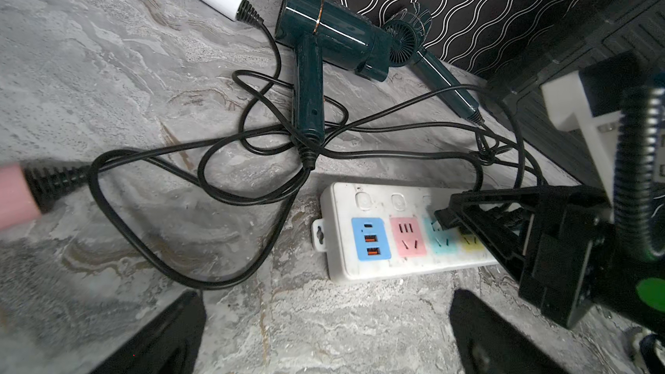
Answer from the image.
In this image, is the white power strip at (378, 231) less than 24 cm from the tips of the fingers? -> Yes
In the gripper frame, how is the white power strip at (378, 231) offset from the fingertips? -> Right: 4.3 cm, down: 7.0 cm, forward: 11.6 cm
